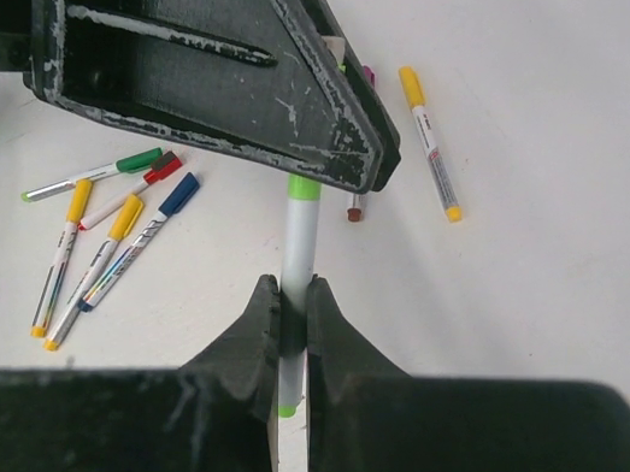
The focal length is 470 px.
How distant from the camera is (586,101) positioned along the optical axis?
0.354 meters

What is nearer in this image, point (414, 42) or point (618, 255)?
point (618, 255)

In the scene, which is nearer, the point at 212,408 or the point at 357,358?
the point at 212,408

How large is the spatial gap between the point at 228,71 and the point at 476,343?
0.838 ft

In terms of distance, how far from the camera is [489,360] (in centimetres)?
29.9

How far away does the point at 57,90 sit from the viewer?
108mm

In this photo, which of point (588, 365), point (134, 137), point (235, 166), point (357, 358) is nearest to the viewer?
point (357, 358)

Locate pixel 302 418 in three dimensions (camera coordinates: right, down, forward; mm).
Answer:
(-8, 120, 309)

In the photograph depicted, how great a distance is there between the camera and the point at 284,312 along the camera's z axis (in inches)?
5.00

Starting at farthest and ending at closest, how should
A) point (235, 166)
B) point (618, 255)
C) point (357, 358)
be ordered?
point (235, 166) > point (618, 255) > point (357, 358)

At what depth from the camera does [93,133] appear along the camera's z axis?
0.443 metres

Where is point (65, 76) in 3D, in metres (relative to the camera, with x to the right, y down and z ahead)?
(-0.059, -0.038, 0.108)

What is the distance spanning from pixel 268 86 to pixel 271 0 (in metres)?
0.018

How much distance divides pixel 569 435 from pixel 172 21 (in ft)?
0.370

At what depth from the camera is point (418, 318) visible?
0.318 meters

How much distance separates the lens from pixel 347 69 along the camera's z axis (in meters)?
0.119

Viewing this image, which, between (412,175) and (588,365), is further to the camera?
(412,175)

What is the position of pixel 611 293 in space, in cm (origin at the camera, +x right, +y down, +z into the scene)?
(18.7, 3.6, 30.0)

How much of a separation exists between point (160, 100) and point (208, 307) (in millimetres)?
253

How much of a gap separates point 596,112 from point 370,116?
12.01 inches

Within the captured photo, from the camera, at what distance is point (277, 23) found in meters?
0.102

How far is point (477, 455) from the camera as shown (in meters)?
0.032
